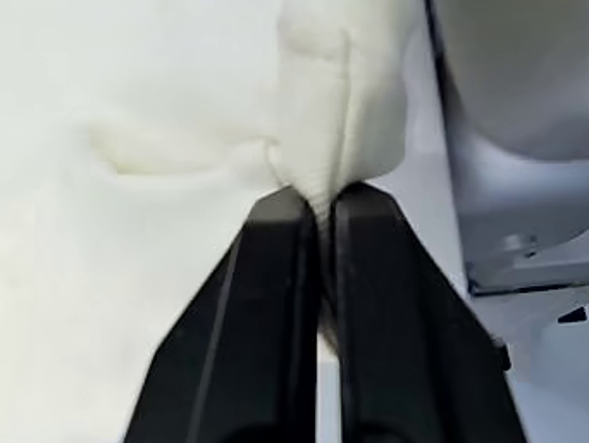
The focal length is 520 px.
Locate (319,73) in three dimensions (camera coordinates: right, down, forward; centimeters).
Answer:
(0.4, -2.4, 8.3)

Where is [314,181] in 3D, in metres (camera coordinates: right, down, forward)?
(0.003, -0.006, 0.081)

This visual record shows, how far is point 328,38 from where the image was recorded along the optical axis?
0.273ft

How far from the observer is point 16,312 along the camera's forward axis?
0.600 feet

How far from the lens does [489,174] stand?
0.193 m

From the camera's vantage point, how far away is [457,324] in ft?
0.200

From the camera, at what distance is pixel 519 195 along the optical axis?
19.3 cm

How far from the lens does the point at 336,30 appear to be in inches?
3.27

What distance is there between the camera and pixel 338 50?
82 millimetres

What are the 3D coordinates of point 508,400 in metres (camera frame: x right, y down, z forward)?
(0.023, 0.020, 0.056)

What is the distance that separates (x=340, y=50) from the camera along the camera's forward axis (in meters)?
0.082

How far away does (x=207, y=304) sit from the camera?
0.068 m
